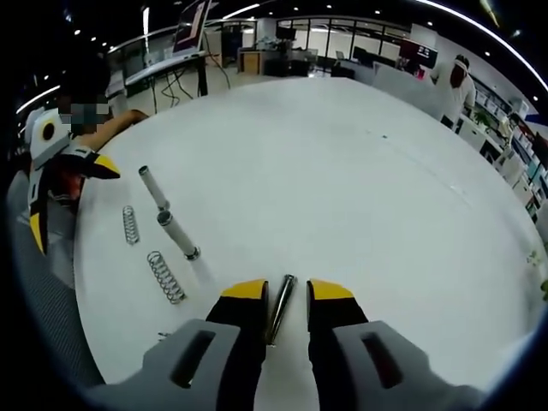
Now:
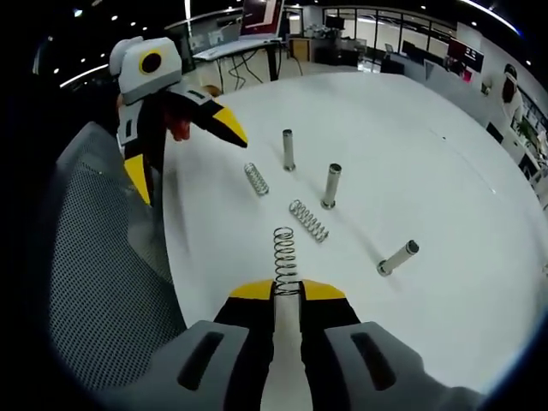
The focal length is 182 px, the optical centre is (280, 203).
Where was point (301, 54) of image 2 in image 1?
[251, 67]
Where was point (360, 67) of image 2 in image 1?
[311, 76]
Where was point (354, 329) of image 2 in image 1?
on the gripper
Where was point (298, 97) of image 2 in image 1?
[211, 113]
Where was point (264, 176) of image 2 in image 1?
[142, 216]
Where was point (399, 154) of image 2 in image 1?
[313, 164]
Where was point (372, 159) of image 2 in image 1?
[269, 178]
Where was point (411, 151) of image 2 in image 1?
[333, 158]
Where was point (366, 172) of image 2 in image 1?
[256, 197]
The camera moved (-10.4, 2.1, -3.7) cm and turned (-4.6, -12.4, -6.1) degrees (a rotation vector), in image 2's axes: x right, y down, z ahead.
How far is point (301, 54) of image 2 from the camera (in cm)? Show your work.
Same point in image 1: (251, 67)
Lens distortion: too large to triangulate
Estimated depth ≈ 356.8 cm
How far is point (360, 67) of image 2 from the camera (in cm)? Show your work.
Same point in image 1: (311, 76)
Lens distortion: too large to triangulate
Estimated depth ≈ 325.0 cm
